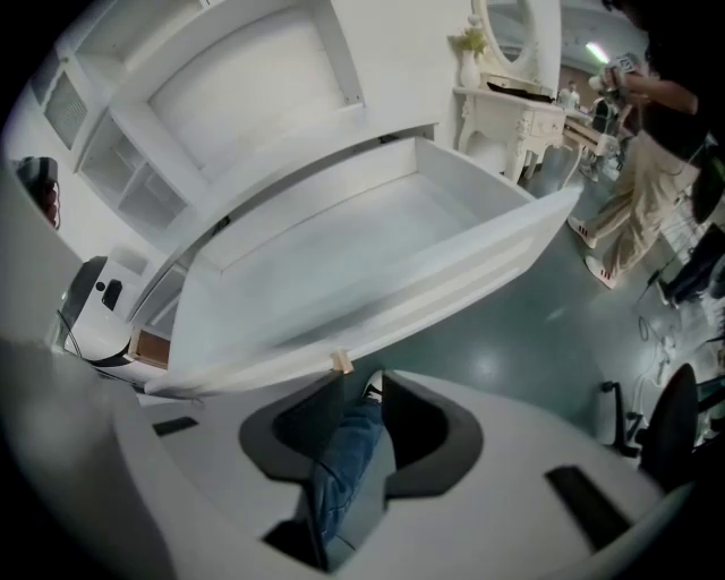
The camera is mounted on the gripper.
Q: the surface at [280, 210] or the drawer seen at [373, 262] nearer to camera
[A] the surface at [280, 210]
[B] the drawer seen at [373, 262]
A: [B] the drawer seen at [373, 262]
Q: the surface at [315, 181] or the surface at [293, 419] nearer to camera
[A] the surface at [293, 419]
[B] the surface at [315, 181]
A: [A] the surface at [293, 419]
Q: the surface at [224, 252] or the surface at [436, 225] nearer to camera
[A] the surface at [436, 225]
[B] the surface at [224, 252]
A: [A] the surface at [436, 225]
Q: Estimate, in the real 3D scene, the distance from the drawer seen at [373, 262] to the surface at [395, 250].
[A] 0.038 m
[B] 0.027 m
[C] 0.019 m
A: [A] 0.038 m
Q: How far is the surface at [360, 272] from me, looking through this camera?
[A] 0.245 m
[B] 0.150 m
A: [A] 0.245 m
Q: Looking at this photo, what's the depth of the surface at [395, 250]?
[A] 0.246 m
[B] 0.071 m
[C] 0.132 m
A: [A] 0.246 m
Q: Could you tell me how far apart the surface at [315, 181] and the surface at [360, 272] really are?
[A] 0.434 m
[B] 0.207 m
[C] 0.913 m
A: [B] 0.207 m
